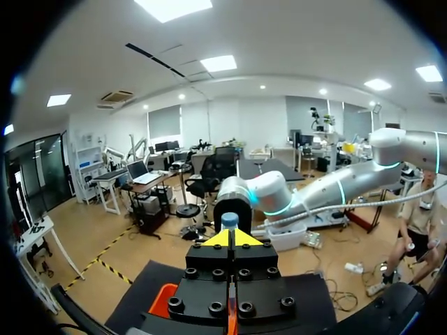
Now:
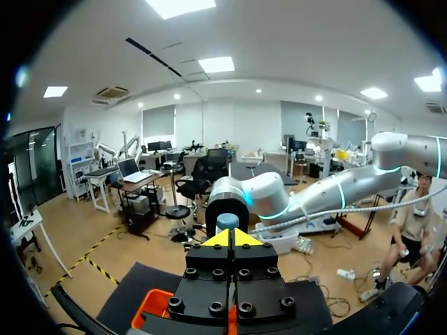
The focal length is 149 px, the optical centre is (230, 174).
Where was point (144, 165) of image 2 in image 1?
[153, 165]
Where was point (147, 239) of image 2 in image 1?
[158, 239]
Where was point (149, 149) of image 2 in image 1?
[156, 149]
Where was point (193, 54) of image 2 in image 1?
[194, 54]
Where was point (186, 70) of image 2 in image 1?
[188, 70]
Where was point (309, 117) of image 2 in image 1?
[313, 112]
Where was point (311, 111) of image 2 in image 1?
[315, 105]
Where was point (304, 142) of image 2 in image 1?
[311, 136]
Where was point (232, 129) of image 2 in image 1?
[238, 126]
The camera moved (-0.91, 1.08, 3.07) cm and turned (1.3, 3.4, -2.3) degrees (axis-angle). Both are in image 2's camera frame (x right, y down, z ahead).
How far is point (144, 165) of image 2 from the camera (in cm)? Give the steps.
Match in image 1: (153, 165)
Lens distortion: too large to triangulate
Estimated depth ≈ 459.9 cm
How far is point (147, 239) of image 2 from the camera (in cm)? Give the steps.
Match in image 1: (158, 239)
Lens distortion: too large to triangulate
Estimated depth ≈ 156.8 cm
